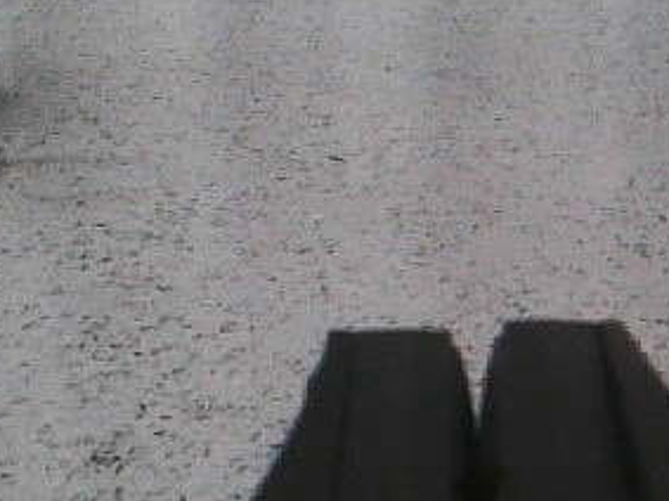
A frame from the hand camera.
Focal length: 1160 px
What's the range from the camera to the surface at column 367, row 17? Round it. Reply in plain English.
I'd say 46 cm.

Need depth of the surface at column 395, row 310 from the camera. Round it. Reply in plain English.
Its depth is about 29 cm.

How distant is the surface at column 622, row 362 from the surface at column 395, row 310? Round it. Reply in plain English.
Just about 19 cm.

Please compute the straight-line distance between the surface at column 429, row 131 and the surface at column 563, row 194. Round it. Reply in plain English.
They're about 6 cm apart.

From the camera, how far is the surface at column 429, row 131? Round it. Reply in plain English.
Somewhere near 37 cm.

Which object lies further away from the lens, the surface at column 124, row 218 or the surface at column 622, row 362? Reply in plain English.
The more distant is the surface at column 124, row 218.

